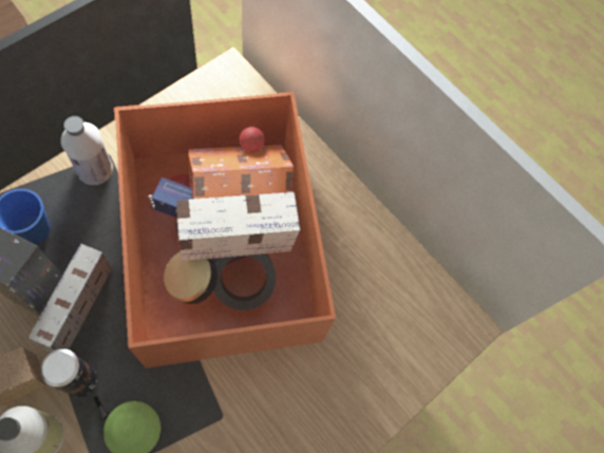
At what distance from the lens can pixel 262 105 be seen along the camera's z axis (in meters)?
1.076

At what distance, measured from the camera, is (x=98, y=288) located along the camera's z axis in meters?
1.065

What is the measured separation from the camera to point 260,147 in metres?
1.052

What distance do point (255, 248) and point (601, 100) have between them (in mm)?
1968

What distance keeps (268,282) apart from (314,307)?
4.25 inches

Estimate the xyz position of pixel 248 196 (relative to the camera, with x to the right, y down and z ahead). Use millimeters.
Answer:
(-81, -45, 939)

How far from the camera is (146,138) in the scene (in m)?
1.116

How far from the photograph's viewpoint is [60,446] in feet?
3.196

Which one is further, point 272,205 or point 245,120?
point 245,120

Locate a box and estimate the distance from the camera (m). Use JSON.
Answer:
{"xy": [71, 300], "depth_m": 0.982}

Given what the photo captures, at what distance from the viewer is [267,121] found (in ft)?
3.708

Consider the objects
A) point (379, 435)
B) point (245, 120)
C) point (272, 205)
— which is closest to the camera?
point (272, 205)

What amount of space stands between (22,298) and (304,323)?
42.3cm

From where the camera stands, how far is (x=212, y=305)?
1081 millimetres

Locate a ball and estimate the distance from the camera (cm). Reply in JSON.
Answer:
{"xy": [251, 139], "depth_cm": 103.8}

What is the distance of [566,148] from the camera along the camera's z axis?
2.317 m

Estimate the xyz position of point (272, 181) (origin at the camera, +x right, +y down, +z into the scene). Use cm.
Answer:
(-4.8, -7.5, 102.9)

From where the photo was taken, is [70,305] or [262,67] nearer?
[70,305]

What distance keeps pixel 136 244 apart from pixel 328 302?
0.356 m
